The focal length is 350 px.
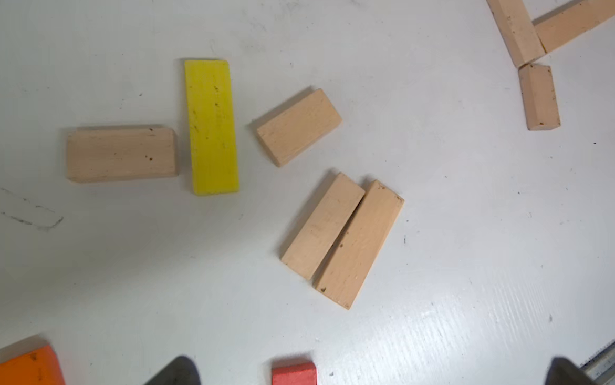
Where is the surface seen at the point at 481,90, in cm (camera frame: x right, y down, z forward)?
(16.4, -9.0, 30.3)

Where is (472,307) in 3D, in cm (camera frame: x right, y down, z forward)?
(13.8, 9.0, 27.6)

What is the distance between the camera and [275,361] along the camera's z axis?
254 mm

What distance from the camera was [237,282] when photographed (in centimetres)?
25.8

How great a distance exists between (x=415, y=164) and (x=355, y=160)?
5.3cm

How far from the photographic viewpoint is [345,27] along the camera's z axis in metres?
0.29

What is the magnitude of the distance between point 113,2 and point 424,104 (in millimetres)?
243

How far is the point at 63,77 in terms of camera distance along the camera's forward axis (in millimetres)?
261

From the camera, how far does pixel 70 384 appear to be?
24.1 cm

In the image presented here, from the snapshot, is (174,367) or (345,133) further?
(345,133)

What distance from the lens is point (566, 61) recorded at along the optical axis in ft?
1.06

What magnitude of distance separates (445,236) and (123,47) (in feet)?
0.90

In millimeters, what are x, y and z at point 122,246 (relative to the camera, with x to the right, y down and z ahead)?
(-115, 32, 252)

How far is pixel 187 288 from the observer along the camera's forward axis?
25.4 cm

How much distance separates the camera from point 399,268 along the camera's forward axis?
0.27 m

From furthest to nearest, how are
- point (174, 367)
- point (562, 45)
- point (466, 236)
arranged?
point (562, 45) → point (466, 236) → point (174, 367)

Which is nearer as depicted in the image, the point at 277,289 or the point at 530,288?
the point at 277,289

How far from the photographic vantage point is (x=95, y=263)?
25.0 cm

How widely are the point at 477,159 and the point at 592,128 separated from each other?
0.491 ft

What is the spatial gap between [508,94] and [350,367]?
26.7 cm

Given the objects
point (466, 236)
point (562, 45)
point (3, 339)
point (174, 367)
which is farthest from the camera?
point (562, 45)

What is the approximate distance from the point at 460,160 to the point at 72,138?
280 mm

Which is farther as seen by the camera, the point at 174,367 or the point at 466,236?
the point at 466,236
